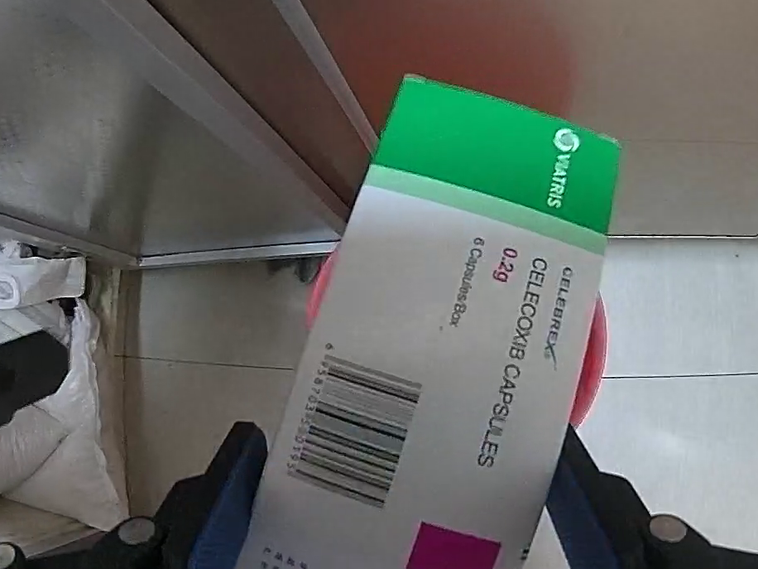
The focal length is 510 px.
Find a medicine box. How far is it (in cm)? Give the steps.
Position in the image: (441, 396)
Edges: (307, 339), (568, 420)
Size in the image = sqrt((568 - 307)**2 + (420 - 339)**2) = 273 px
Actual size ~ 4.9 cm
Distance from the camera = focal length * actual size / size in the image = 510 * 4.9 / 273 = 9.2 cm
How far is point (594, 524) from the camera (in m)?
0.07
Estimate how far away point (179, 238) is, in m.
0.48
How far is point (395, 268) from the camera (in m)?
0.09
